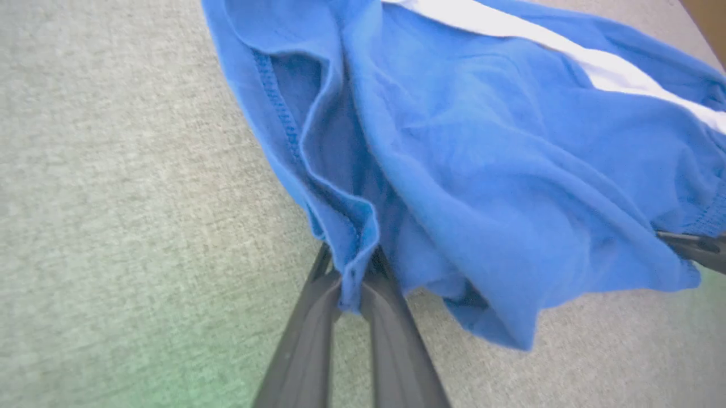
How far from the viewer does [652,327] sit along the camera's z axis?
164 mm

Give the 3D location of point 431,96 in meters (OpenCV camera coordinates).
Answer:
(0.031, -0.053, 0.123)

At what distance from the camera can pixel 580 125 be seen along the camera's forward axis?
142mm

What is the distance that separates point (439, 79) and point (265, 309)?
0.121 m

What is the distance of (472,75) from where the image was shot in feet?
0.408

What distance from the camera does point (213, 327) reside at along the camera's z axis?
0.092 m

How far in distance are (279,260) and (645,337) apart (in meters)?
0.220

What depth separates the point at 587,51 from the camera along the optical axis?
0.144 m

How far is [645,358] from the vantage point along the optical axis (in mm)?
157

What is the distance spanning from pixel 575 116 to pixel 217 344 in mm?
193

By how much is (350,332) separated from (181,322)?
0.057 m

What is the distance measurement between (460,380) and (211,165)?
0.134 metres

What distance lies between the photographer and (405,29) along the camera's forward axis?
128mm

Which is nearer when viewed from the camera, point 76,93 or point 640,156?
point 76,93

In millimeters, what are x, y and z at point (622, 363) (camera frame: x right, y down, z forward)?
(148, 84, 149)

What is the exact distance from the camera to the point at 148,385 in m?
0.083

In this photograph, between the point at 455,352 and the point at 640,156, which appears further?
the point at 640,156

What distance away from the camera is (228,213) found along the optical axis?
4.04 inches

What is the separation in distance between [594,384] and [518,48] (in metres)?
0.182

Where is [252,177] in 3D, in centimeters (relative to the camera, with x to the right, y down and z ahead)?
(-4.3, -1.6, 10.9)

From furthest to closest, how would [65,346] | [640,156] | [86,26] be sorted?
[640,156], [86,26], [65,346]

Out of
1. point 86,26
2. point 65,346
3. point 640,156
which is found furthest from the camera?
point 640,156

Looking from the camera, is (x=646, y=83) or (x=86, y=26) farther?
(x=646, y=83)
